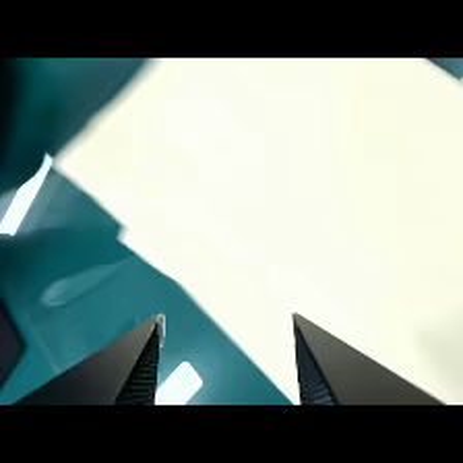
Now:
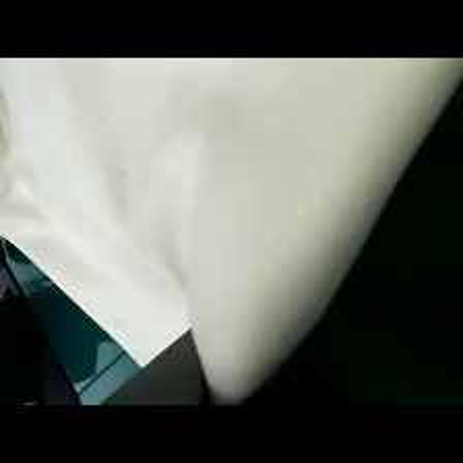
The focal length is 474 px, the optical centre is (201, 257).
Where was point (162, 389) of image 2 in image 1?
on the gripper
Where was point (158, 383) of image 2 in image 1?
on the gripper
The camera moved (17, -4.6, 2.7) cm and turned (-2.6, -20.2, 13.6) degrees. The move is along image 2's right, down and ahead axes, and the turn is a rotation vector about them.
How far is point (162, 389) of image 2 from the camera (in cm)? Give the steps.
In image 1: it moves with the camera, so can't triangulate
Depth ~ 11.0 cm
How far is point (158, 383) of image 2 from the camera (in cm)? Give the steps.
In image 1: it moves with the camera, so can't triangulate
Depth ~ 11.3 cm
